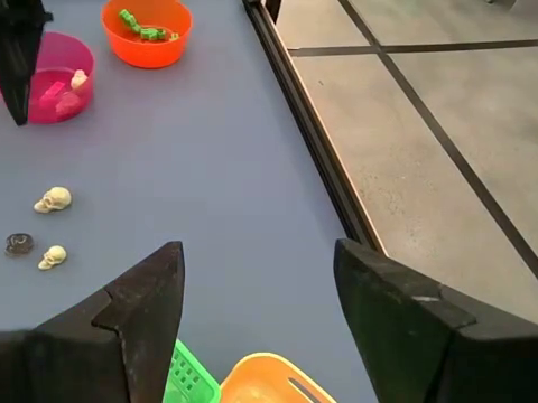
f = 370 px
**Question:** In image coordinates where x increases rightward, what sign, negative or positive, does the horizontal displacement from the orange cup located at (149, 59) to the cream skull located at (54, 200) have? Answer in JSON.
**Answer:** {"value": "negative"}

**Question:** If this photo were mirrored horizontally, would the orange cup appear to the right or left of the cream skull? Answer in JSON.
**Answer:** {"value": "left"}

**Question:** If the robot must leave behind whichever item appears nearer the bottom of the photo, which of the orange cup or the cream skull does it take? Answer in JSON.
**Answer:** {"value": "the orange cup"}

